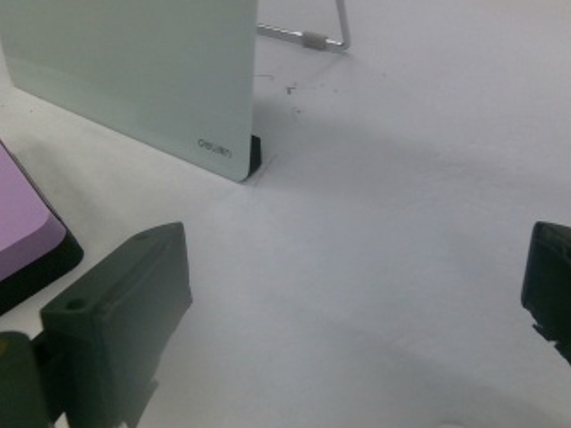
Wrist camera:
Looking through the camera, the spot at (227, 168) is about 8 inches away.
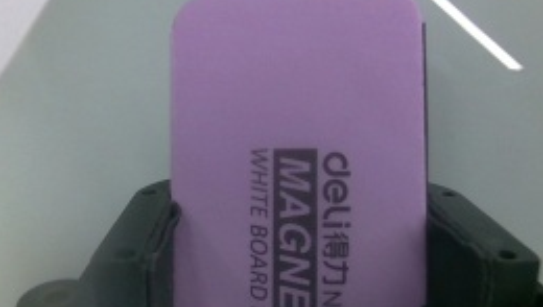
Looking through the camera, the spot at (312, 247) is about 3 inches away.
